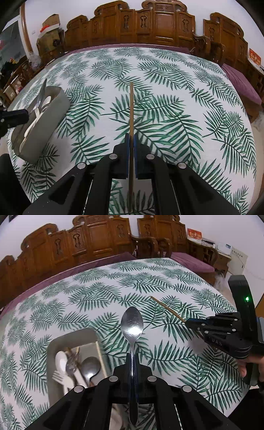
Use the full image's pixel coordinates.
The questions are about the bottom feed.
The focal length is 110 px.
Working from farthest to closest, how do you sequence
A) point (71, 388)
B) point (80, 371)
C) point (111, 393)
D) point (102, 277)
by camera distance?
point (102, 277), point (80, 371), point (71, 388), point (111, 393)

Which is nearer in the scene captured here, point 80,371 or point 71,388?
point 71,388

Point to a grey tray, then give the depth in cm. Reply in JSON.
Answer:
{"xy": [72, 335], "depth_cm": 21.8}

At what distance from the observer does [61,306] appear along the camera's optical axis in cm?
36.2

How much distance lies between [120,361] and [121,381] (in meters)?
0.15

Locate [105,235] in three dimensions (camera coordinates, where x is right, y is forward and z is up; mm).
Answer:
(-289, 937, 957)

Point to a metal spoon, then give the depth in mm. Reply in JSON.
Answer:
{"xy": [132, 323], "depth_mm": 152}

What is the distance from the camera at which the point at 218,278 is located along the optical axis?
123.8 cm

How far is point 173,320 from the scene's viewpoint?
0.960 feet

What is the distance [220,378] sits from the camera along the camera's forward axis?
0.17 m

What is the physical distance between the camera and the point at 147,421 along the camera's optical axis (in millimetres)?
141

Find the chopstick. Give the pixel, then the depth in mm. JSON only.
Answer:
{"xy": [166, 308], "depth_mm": 304}

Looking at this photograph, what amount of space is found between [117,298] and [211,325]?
285 mm

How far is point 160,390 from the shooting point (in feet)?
0.21

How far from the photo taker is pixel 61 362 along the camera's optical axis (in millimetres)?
200

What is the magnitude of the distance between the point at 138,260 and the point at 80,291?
0.41 meters

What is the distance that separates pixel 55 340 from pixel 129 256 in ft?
3.62

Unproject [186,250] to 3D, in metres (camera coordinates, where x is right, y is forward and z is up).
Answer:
(0.768, 1.224, 1.036)

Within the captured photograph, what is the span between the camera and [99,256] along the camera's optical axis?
3.424ft
